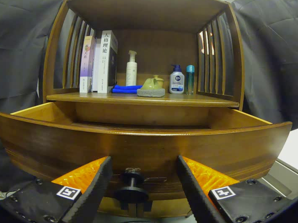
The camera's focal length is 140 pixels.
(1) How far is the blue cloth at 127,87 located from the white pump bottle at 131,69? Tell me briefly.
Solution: Somewhere around 10.1 cm.
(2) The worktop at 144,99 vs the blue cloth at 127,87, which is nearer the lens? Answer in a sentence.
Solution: The worktop is closer to the camera.
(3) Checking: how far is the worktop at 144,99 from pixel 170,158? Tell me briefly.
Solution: Around 19.9 cm, point to point.
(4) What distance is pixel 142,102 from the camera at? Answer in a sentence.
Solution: I'd say 30.9 cm.
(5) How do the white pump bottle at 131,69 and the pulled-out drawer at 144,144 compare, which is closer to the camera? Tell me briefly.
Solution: the pulled-out drawer
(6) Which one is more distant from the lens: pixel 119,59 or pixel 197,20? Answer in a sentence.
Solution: Pixel 119,59, it's more distant.
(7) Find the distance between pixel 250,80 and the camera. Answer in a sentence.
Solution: That's 82.7 cm.
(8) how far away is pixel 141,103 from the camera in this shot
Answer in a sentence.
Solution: Pixel 141,103 sits about 31.0 cm away.
